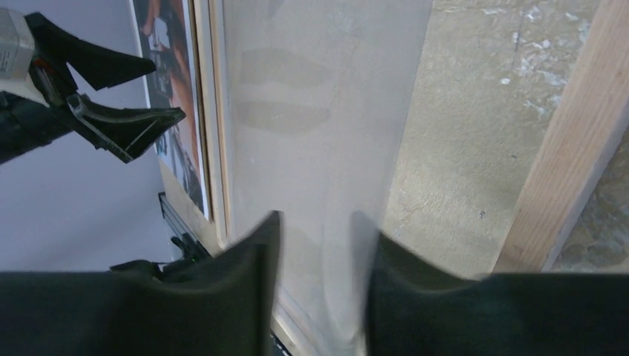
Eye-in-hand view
<question>Depth reading at pixel <433, 52>?</question>
<answer>15.0 cm</answer>
<question>Is pixel <99, 209> or is pixel <335, 107> the farther one from the camera?</question>
<answer>Pixel <99, 209></answer>
<question>Nearer to camera: pixel <266, 41>, or pixel <45, 165>?</question>
<answer>Pixel <266, 41></answer>
<question>Check whether the distance from the camera to pixel <257, 33> is below 60 cm. (Y/N)</question>
<answer>Y</answer>
